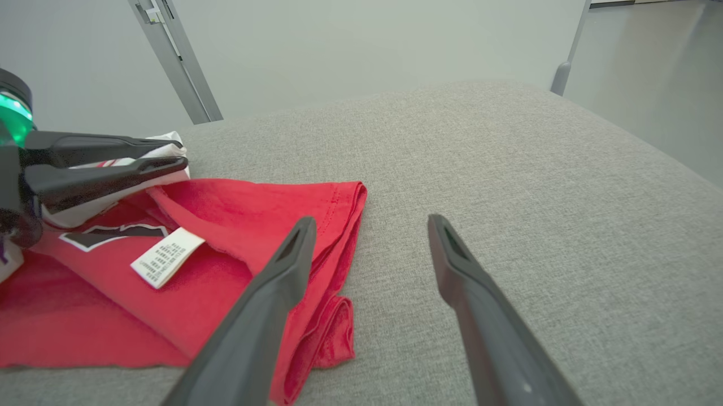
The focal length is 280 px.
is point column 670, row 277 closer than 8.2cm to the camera no
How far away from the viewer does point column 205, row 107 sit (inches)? approximately 26.3in
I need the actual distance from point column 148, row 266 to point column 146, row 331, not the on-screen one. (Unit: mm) approximately 38mm
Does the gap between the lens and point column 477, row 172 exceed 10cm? yes
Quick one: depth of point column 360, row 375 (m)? approximately 0.132m
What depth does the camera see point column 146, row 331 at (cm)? approximately 14.9cm
